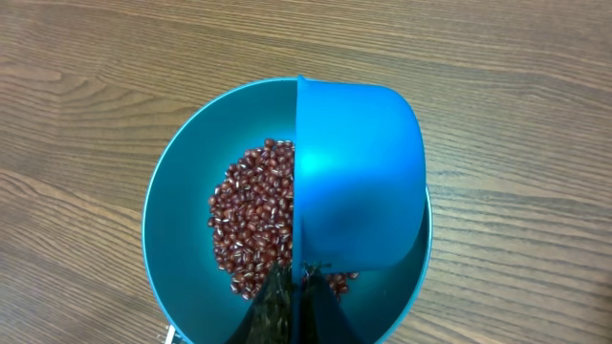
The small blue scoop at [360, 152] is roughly 4.4 centimetres across.
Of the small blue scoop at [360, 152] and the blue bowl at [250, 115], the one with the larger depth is the blue bowl.
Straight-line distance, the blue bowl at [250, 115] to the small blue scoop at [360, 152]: 12.5 centimetres.
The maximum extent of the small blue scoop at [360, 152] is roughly 7.1 centimetres.
